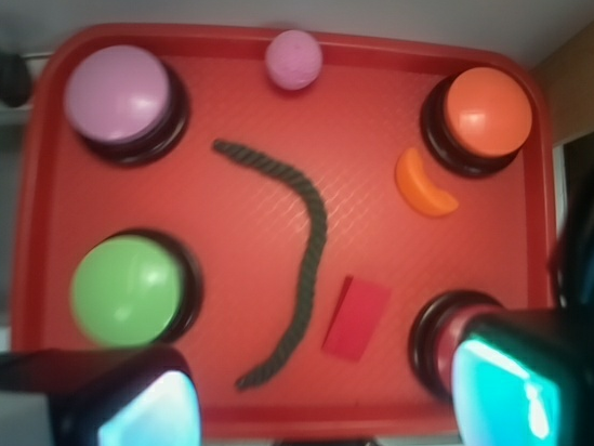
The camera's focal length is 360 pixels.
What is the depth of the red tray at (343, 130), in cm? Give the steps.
True size ~ 39.7 cm
Opposite edges: (20, 220), (548, 251)
Apparent size = sqrt((548 - 20)**2 + (251 - 220)**2) = 529 px
Distance from the camera = focal length * true size / apparent size = 360 * 39.7 / 529 = 27.0 cm
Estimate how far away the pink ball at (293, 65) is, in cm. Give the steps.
True size ~ 4.0 cm
Opposite edges: (293, 30), (293, 89)
Apparent size = 89 - 30 = 59 px
Distance from the camera = focal length * true size / apparent size = 360 * 4.0 / 59 = 24.4 cm
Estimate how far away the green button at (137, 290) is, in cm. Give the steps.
True size ~ 6.9 cm
Opposite edges: (71, 290), (182, 290)
Apparent size = 182 - 71 = 111 px
Distance from the camera = focal length * true size / apparent size = 360 * 6.9 / 111 = 22.4 cm
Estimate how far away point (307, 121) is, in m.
0.276
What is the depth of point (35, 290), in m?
0.233
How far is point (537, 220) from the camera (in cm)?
28.8
